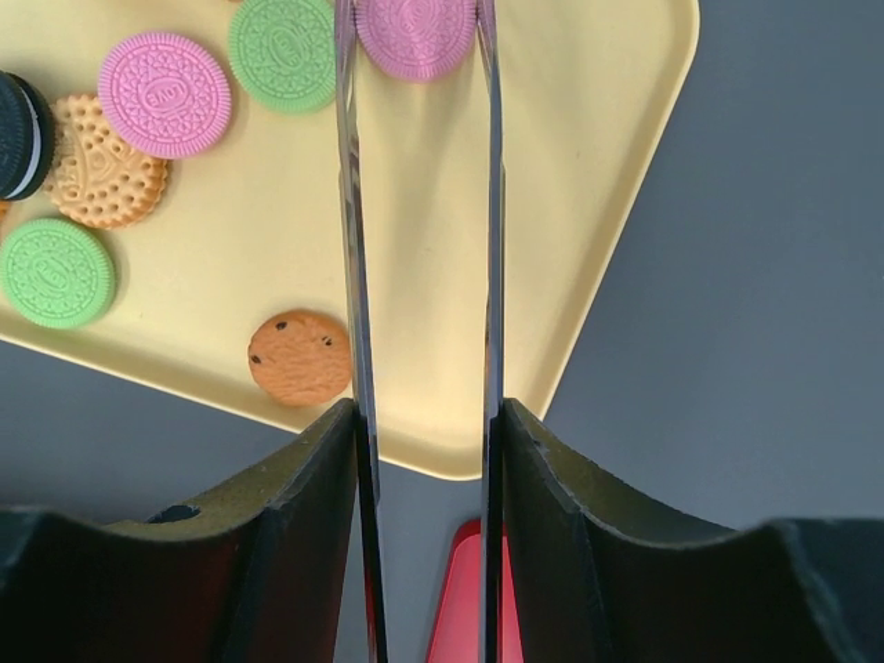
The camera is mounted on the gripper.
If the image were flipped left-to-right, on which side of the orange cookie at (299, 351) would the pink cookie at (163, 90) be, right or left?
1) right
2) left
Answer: 1
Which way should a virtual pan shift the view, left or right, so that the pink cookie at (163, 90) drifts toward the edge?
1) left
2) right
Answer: 2
